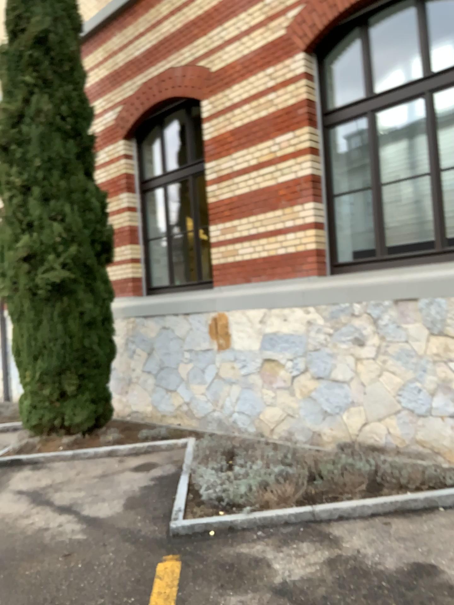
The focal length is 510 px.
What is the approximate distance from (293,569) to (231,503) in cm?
85

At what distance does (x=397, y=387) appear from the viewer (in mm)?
4574

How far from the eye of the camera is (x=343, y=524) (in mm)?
3414

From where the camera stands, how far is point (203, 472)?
13.6ft

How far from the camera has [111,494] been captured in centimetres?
445

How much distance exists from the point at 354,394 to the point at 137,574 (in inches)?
104

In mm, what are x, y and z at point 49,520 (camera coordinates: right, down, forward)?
(-1385, 1761, 4004)

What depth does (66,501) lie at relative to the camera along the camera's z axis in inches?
173

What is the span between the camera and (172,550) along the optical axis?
10.7 feet

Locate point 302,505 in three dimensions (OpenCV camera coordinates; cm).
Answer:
(55, 151, 366)

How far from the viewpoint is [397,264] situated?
4992 millimetres

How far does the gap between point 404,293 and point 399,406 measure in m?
1.02

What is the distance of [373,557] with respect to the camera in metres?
2.95

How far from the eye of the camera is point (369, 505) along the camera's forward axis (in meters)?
3.56

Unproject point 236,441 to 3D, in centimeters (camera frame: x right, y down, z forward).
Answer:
(10, 135, 470)
